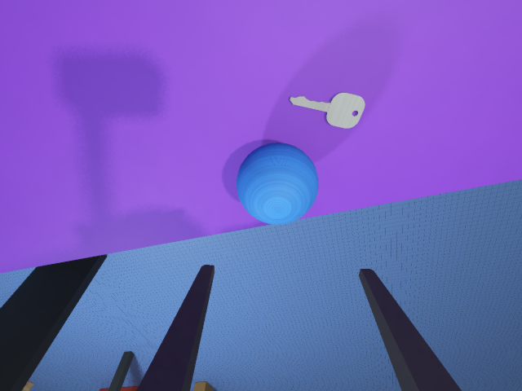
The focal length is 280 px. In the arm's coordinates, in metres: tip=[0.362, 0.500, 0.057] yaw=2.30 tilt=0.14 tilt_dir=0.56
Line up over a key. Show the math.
Key: pixel (336, 107)
Going straight down, the gripper lands at: (284, 220)
Offset right in the picture: about 0.032 m
Offset up in the picture: about 0.057 m
Picture right, in the arm's axes = (cos(yaw), sin(yaw)) = (cos(2.30), sin(2.30)) = (-0.666, 0.746)
Picture up, in the arm's axes = (-sin(yaw), cos(yaw)) = (-0.746, -0.666)
Move = offset right * picture right + offset up * picture up = 0.032 * (-0.666, 0.746) + 0.057 * (-0.746, -0.666) = (-0.064, -0.014) m
Target = tip + move = (0.362, 0.500) + (-0.064, -0.014) = (0.298, 0.486) m
Distance to move = sqrt((-0.064)^2 + (-0.014)^2) = 0.066 m
Lined up already (within 0.02 m)? 0.066 >= 0.02, so no
